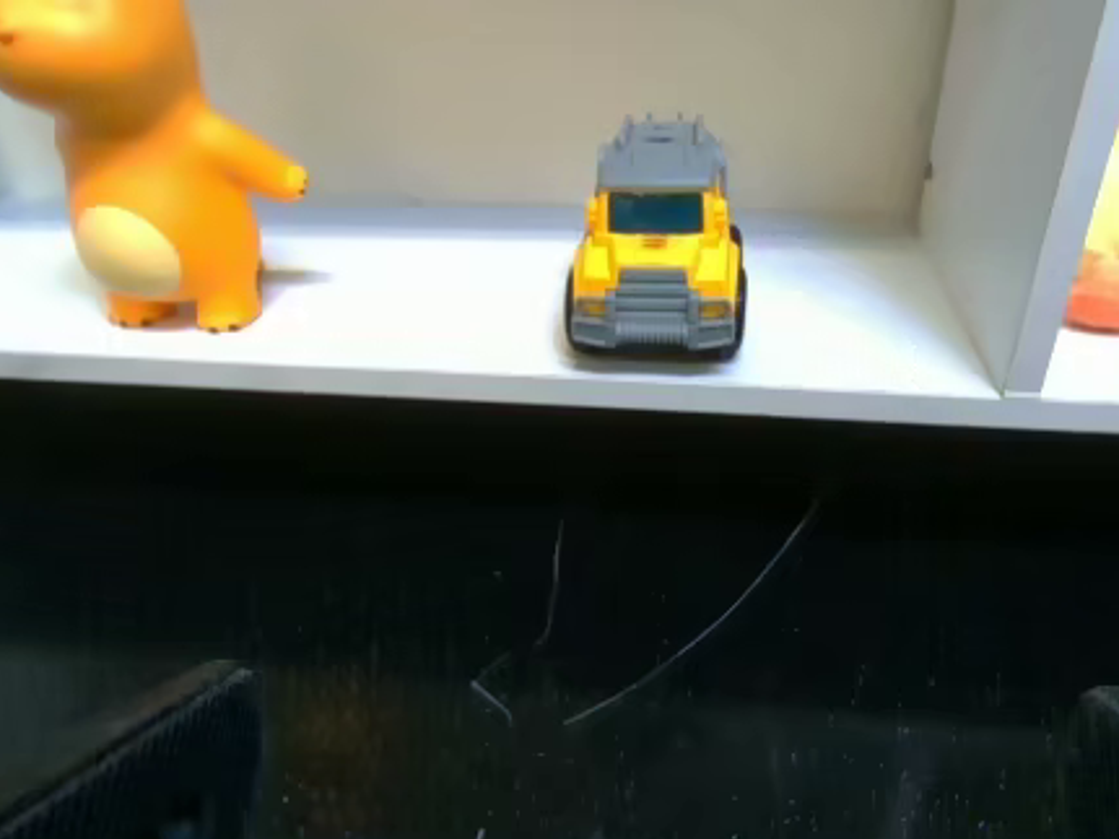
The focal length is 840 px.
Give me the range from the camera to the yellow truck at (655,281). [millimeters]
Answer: 274 millimeters
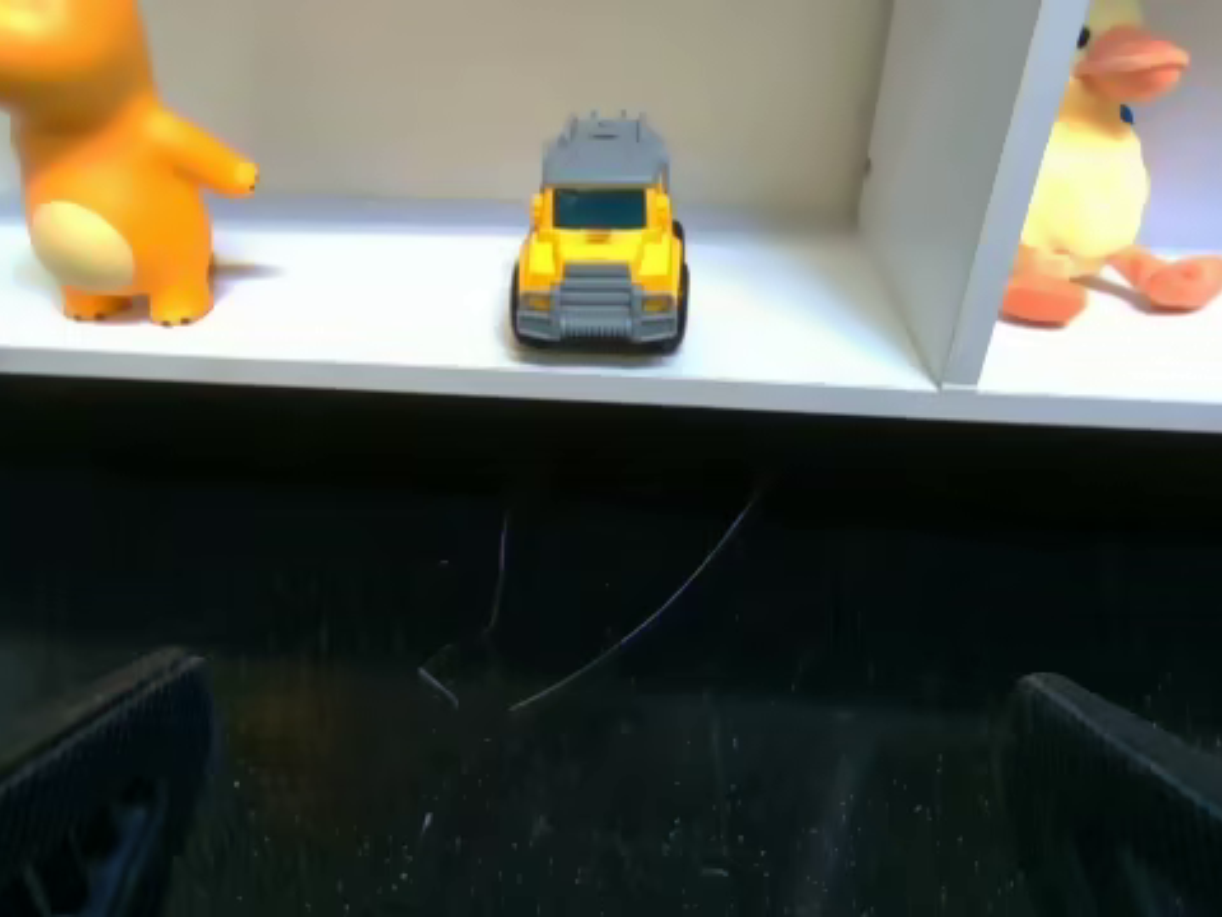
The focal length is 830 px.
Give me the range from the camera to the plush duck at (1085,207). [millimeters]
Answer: 318 millimeters
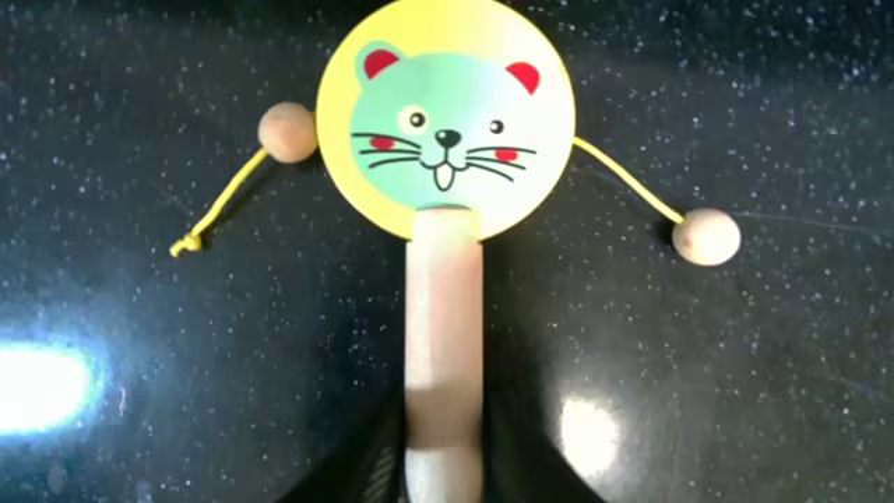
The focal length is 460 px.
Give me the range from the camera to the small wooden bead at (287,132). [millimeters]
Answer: 86 millimeters
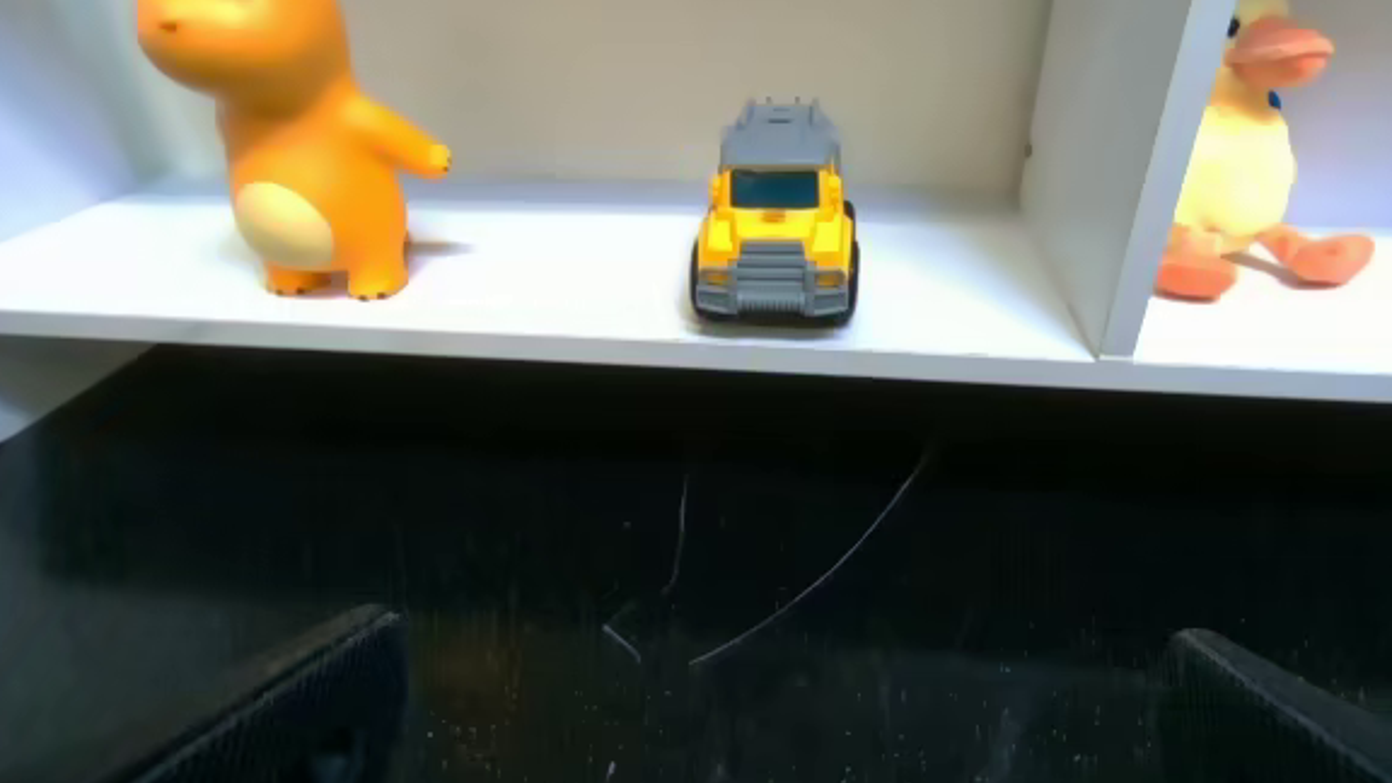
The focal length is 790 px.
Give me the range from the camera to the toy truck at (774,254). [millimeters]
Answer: 275 millimeters
